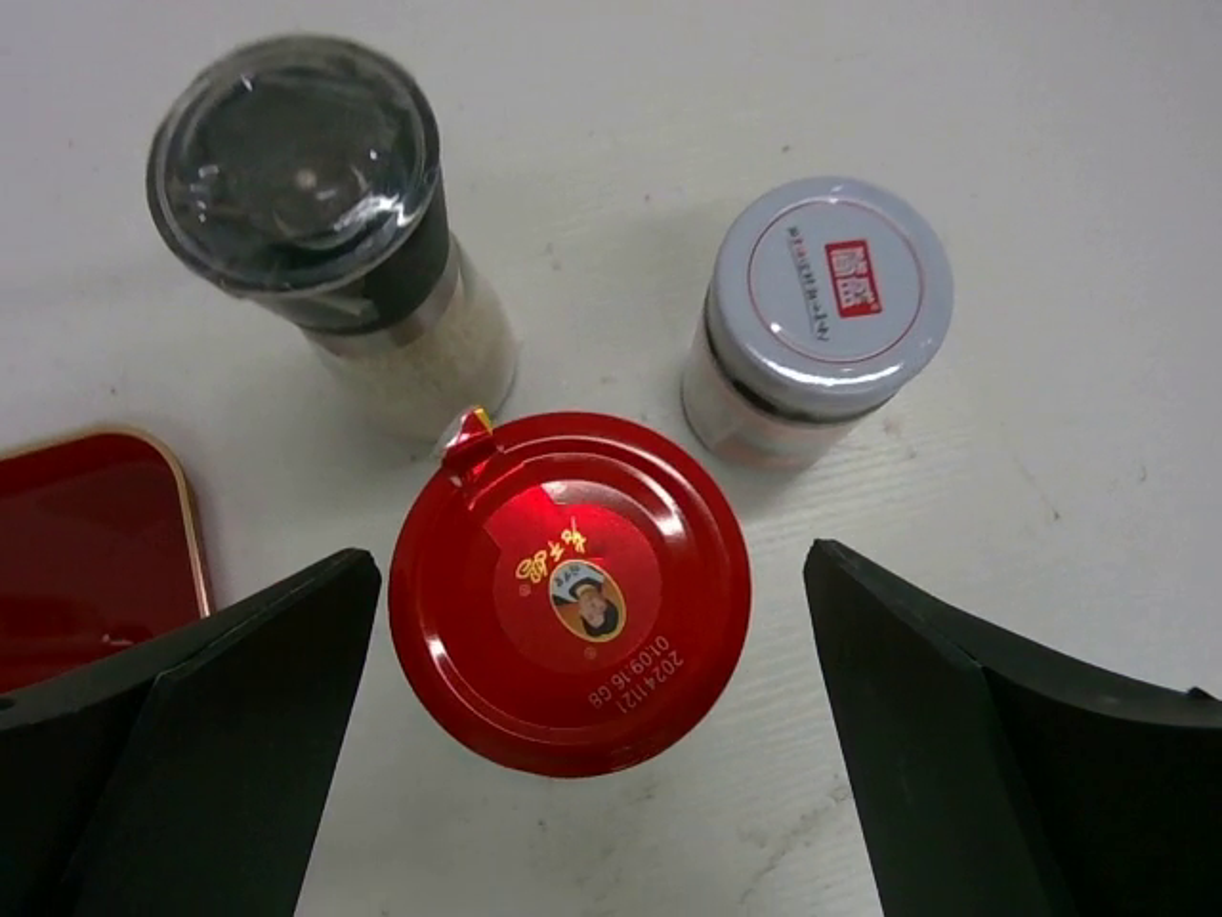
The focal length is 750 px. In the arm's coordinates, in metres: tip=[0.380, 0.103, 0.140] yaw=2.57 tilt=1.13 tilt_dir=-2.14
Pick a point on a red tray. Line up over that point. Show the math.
Red tray: at (100, 539)
Spot straight below the gripper: (589, 562)
Error right in the picture ≈ -0.183 m
Error up in the picture ≈ 0.026 m
Picture right, in the arm's axes = (cos(yaw), sin(yaw)) = (cos(2.57), sin(2.57)) = (-0.841, 0.541)
Picture up, in the arm's axes = (-sin(yaw), cos(yaw)) = (-0.541, -0.841)
Move = error right · picture right + error up · picture up = -0.183 · (-0.841, 0.541) + 0.026 · (-0.541, -0.841) = (0.140, -0.121) m
Target = tip + move = (0.380, 0.103) + (0.140, -0.121) = (0.520, -0.018) m
Distance to move = √(0.140² + (-0.121)²) = 0.185 m
Already lined up (within 0.02 m)? 0.185 ≥ 0.02, so no
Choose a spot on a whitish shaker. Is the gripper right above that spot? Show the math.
Whitish shaker: at (298, 195)
Spot straight below the gripper: (589, 562)
Error right in the picture ≈ -0.060 m
Error up in the picture ≈ 0.076 m
Picture right, in the arm's axes = (cos(yaw), sin(yaw)) = (cos(2.57), sin(2.57)) = (-0.841, 0.541)
Picture up, in the arm's axes = (-sin(yaw), cos(yaw)) = (-0.541, -0.841)
Move = error right · picture right + error up · picture up = -0.060 · (-0.841, 0.541) + 0.076 · (-0.541, -0.841) = (0.009, -0.096) m
Target = tip + move = (0.380, 0.103) + (0.009, -0.096) = (0.389, 0.007) m
Distance to move = √(0.009² + (-0.096)²) = 0.096 m
Lined up (within 0.02 m)? 0.096 ≥ 0.02, so no
